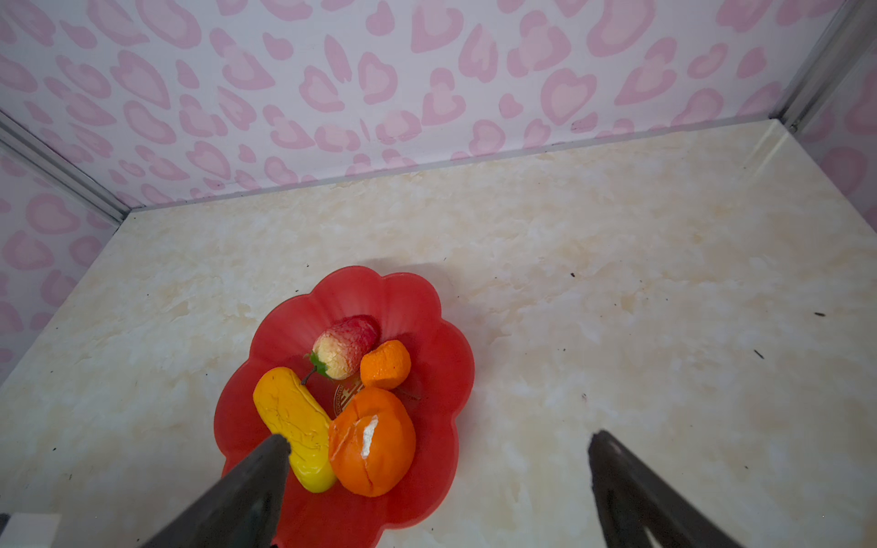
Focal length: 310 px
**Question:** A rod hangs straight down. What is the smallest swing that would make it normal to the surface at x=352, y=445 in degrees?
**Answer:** 16 deg.

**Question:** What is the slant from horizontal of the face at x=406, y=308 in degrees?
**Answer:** 43 deg.

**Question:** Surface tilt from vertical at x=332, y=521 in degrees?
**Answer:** 49 deg.

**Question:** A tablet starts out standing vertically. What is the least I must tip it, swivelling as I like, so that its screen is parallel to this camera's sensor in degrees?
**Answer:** 55 deg.

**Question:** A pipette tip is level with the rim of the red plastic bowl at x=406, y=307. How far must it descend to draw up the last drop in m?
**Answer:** 0.039 m.

